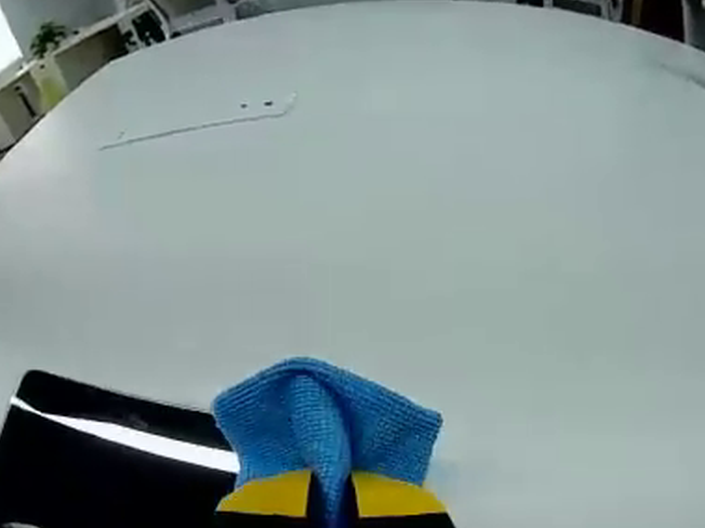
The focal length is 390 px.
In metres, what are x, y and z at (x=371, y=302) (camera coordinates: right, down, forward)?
(0.011, 0.023, 0.236)

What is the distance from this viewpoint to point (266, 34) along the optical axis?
685mm

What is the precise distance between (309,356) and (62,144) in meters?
0.636

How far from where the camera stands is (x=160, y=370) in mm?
218

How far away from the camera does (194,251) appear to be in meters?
0.285

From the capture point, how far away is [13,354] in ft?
0.784

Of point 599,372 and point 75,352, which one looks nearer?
point 599,372

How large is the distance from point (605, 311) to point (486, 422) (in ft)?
0.366

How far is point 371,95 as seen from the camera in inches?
16.48

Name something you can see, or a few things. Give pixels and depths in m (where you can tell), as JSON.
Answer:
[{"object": "mirror", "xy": [93, 480]}, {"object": "blue cleaning cloth", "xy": [326, 419], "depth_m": 0.099}]

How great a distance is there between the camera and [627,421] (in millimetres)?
165

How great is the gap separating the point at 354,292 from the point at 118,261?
209 millimetres

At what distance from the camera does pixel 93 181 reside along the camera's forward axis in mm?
399

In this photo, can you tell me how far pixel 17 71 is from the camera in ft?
8.930

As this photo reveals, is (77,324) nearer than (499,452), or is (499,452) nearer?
(499,452)

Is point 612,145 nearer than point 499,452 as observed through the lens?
No

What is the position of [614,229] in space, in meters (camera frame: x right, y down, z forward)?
(0.204, -0.031, 0.254)

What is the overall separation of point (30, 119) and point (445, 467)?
4.872 m
